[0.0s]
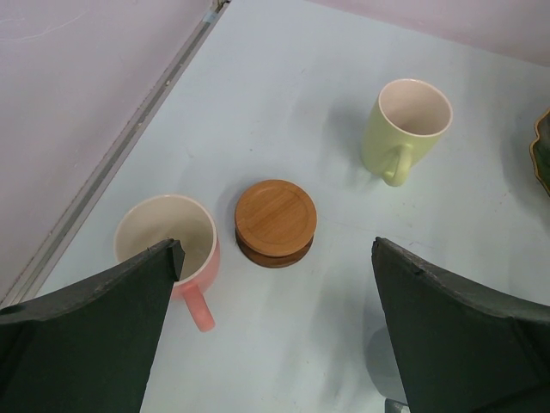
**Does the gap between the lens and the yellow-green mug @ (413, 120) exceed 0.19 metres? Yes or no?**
yes

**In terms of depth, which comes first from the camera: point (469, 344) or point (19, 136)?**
point (469, 344)

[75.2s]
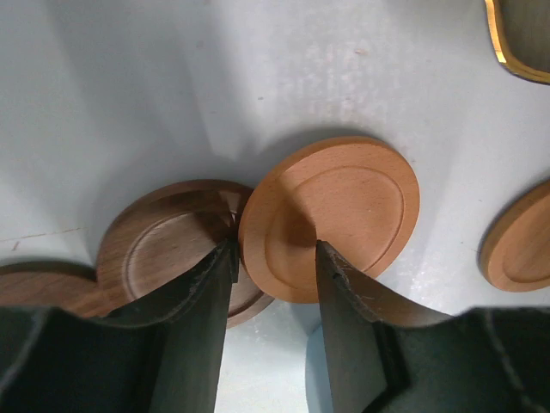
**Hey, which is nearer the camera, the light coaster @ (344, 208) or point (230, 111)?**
point (230, 111)

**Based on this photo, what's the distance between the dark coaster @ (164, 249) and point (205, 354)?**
roughly 0.065 metres

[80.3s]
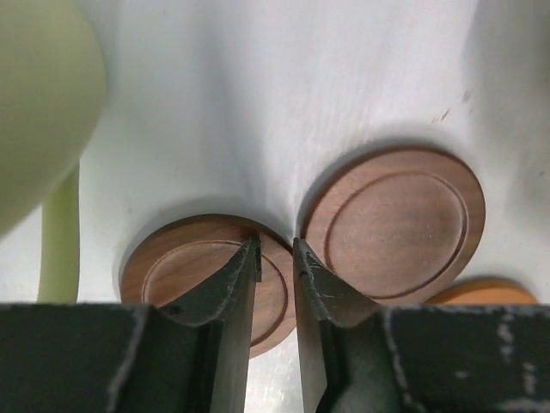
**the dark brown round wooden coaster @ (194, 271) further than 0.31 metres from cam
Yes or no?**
no

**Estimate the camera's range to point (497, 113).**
roughly 0.146 metres

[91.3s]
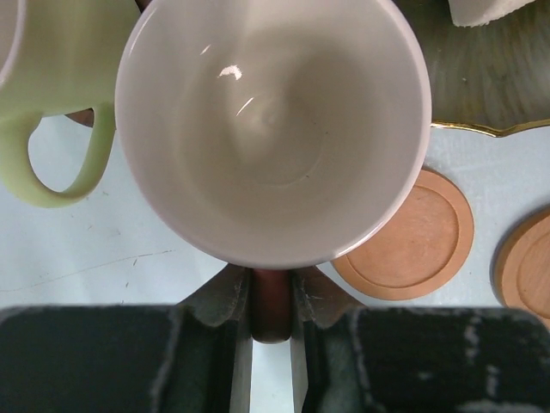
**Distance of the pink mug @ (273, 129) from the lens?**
roughly 0.137 metres

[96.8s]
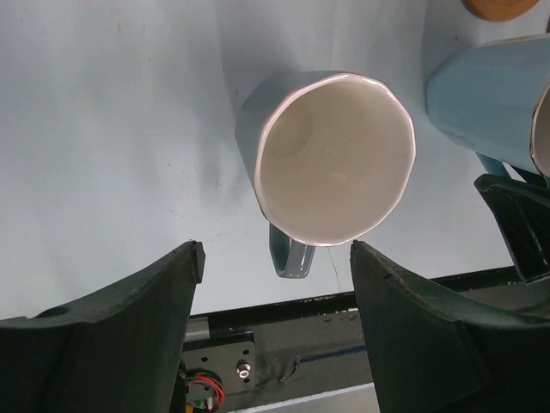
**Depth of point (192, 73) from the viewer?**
roughly 0.230 metres

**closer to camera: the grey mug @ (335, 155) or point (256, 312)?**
the grey mug @ (335, 155)

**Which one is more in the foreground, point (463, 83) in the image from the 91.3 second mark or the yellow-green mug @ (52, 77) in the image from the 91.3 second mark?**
the yellow-green mug @ (52, 77) in the image from the 91.3 second mark

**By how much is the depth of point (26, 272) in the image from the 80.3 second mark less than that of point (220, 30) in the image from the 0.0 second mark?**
0.391 metres

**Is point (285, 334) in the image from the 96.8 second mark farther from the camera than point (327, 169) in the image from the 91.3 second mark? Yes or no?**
yes

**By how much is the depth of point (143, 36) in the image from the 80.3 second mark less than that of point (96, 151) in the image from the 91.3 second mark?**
0.044 metres

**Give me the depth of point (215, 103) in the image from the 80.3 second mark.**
roughly 0.132 metres

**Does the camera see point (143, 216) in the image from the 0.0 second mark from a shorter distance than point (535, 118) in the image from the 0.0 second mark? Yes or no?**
yes

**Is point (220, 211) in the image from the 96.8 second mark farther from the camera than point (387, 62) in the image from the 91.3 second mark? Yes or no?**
yes

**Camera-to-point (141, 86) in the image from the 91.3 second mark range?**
roughly 0.090 metres

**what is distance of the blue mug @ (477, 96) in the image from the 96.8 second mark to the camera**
roughly 0.217 metres

